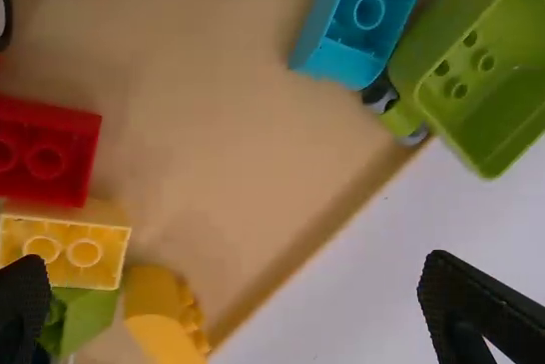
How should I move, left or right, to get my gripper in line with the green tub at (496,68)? Going by the photo, right.
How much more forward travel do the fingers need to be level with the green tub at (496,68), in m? Approx. 0.094 metres.
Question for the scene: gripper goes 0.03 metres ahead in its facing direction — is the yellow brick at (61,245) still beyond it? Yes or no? Yes.
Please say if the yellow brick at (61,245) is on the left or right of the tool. Pretty sure it's left.
